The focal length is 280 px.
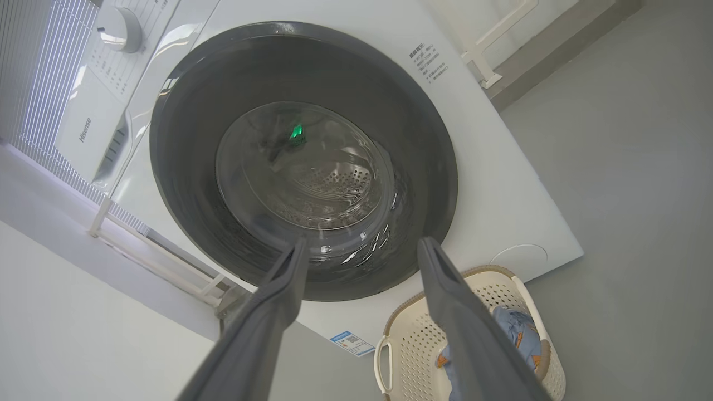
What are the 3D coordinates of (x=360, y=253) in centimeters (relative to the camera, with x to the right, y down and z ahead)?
(1.2, 6.3, 52.9)

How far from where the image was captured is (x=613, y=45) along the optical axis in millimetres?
851

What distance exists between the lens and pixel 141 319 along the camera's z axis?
1.496 meters

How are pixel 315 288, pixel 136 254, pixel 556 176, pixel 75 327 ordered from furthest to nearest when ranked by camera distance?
pixel 136 254 → pixel 75 327 → pixel 556 176 → pixel 315 288

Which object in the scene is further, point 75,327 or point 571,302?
point 75,327

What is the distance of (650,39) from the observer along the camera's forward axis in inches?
29.20

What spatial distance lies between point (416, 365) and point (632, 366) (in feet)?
1.168

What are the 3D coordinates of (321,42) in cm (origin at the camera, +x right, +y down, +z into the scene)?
(-3.7, -20.3, 31.1)

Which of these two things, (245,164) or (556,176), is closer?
(245,164)

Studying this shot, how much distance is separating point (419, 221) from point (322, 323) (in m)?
0.390

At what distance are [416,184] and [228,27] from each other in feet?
1.073

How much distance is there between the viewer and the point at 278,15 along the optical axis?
0.334 m

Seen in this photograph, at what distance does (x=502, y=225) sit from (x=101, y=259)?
6.610 feet

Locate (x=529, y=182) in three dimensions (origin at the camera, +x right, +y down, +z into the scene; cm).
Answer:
(27.7, -6.1, 43.1)

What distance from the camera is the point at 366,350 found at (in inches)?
29.38

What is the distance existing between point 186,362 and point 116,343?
37.4 cm

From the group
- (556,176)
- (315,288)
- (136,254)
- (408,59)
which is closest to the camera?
(408,59)

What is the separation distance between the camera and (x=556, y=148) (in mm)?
767

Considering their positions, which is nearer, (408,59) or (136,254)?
(408,59)

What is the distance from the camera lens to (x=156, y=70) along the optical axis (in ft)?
1.255

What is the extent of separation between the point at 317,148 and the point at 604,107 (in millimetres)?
817

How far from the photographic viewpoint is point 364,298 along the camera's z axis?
1.876 ft

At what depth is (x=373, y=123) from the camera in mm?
381
